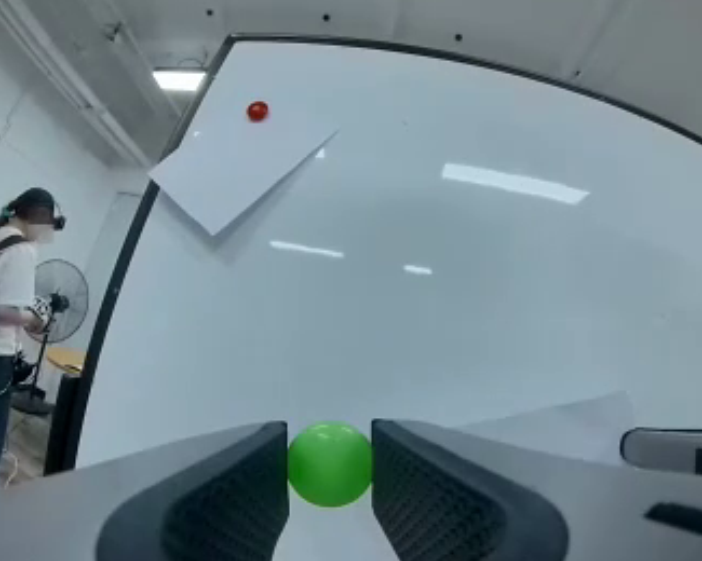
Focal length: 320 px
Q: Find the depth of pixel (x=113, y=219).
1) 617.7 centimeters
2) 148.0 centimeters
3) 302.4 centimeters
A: 3
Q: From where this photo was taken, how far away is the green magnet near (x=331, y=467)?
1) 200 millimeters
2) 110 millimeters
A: 2
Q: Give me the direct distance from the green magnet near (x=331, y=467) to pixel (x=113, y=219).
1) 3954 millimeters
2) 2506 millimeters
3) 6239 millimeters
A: 1
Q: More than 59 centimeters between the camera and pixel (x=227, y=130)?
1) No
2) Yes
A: 1
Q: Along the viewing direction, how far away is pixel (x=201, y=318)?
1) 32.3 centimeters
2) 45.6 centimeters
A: 1
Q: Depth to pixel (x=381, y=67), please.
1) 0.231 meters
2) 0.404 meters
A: 2
